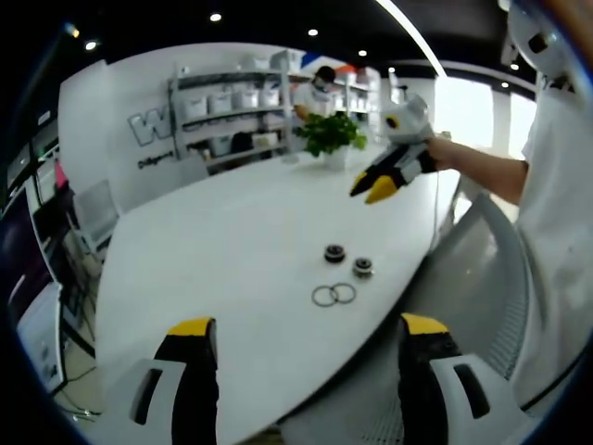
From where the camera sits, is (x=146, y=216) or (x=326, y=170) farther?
(x=326, y=170)

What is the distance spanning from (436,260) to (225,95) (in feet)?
7.96

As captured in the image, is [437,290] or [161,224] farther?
[161,224]

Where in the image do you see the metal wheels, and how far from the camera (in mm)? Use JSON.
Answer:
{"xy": [334, 253], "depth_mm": 384}

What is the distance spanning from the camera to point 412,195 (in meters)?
0.66

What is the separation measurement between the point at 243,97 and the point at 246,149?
26.71 inches

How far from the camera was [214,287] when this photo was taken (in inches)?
13.49

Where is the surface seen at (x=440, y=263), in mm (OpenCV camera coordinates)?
(266, 71, 309)

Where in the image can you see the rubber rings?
(334, 295)

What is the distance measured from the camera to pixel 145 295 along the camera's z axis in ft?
1.02

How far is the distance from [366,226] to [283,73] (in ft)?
8.60

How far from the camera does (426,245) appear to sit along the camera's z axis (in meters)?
0.40

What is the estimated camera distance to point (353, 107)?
3.33 metres

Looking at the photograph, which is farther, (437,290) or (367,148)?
(367,148)

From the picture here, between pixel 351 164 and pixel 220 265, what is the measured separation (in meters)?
0.95

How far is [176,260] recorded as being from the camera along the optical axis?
41.8 centimetres

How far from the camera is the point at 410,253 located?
38.6 cm

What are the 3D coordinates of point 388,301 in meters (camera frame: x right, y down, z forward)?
(0.143, 0.124, 0.289)

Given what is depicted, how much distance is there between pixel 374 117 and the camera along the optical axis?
395.8 centimetres
